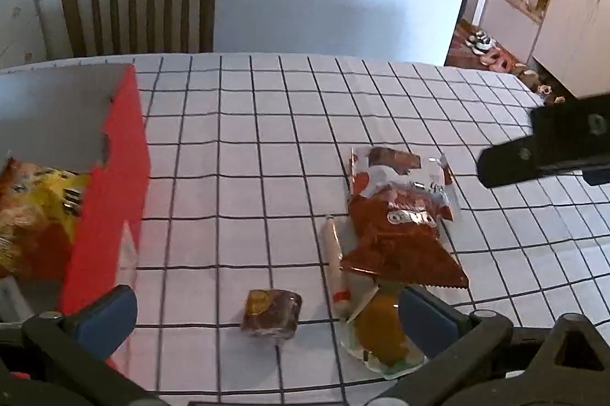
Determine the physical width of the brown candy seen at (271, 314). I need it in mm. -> Somewhere near 34 millimetres.
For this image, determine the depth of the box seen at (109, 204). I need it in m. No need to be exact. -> It's 0.22 metres away.
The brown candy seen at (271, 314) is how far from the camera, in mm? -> 234 millimetres or so.
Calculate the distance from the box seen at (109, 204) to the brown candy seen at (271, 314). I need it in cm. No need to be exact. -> That's roughly 11 centimetres.
